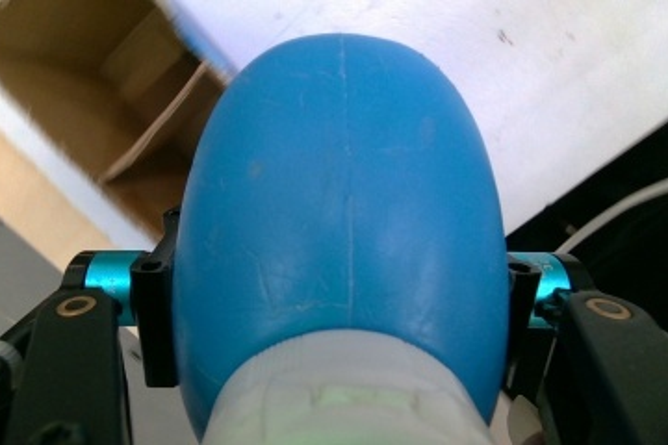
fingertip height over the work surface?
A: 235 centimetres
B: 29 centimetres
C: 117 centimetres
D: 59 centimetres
B
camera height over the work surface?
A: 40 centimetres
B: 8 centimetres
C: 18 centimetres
A
